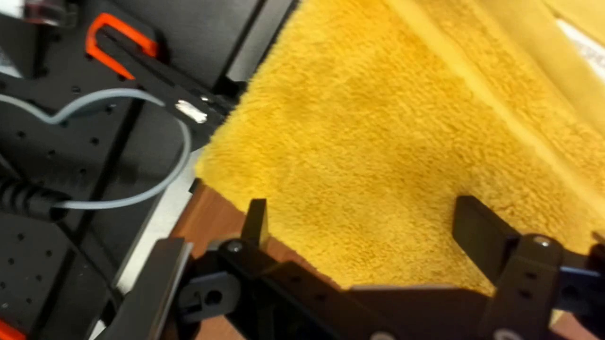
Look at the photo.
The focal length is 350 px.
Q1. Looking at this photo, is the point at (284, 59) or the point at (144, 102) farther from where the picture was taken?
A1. the point at (144, 102)

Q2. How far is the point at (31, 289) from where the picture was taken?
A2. 28.8 cm

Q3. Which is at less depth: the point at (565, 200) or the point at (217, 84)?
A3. the point at (565, 200)

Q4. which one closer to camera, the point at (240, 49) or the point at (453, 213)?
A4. the point at (453, 213)

